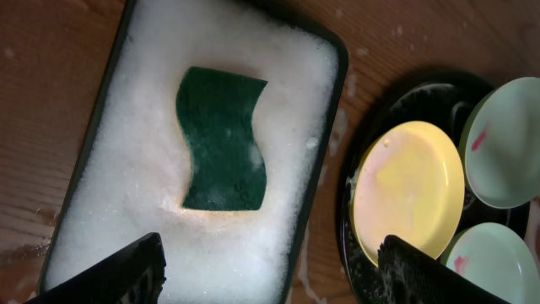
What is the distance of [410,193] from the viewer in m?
0.347

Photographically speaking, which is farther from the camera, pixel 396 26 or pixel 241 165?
pixel 396 26

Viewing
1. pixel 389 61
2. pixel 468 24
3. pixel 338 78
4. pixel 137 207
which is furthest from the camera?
pixel 468 24

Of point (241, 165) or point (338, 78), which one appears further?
point (338, 78)

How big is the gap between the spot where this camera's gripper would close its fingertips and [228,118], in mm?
147

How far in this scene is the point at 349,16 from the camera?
12.04 inches

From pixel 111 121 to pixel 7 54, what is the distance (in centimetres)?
8.5

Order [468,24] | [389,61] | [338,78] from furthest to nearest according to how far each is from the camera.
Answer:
1. [468,24]
2. [389,61]
3. [338,78]

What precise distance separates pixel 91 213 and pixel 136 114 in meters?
0.079

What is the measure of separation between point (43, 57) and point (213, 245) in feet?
0.634

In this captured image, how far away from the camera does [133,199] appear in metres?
0.208

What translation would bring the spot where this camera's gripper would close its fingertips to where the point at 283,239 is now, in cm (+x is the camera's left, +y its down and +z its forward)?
(-1.1, 4.5, 15.4)

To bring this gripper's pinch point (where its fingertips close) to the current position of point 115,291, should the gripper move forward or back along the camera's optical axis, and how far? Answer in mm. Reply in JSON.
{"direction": "back", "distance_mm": 27}

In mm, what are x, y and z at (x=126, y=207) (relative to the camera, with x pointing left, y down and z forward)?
(111, 41, 206)

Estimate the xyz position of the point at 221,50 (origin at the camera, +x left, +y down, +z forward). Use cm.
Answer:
(4.3, -8.6, 23.0)

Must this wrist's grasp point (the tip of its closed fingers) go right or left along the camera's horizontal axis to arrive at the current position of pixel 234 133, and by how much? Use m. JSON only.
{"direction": "left", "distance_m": 0.031}

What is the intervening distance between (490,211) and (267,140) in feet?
1.280

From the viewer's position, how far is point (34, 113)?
201mm

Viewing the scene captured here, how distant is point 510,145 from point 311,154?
345mm

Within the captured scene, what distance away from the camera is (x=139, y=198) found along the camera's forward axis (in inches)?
8.24

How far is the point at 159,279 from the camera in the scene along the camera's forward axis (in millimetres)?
95

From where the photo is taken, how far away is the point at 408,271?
77mm

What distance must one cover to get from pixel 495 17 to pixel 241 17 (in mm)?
410

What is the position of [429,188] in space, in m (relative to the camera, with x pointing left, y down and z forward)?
(-0.208, 0.048, 0.359)

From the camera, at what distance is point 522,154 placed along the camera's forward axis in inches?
15.96

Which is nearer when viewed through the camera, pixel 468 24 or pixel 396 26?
pixel 396 26

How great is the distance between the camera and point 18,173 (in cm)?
20.0
